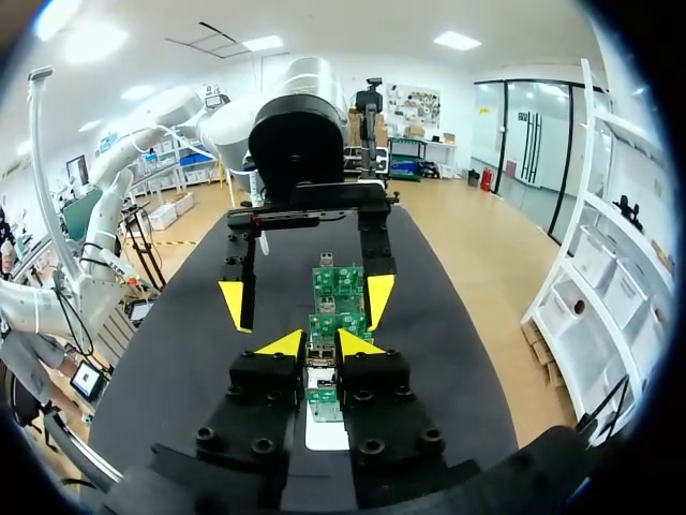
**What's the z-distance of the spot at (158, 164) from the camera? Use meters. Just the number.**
2.84

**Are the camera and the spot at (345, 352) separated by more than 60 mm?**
Yes.

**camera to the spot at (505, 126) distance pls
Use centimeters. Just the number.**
266

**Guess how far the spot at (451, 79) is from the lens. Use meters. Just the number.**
2.97

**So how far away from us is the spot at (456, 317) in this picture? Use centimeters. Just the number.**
36

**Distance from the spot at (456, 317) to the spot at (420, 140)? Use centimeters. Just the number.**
408

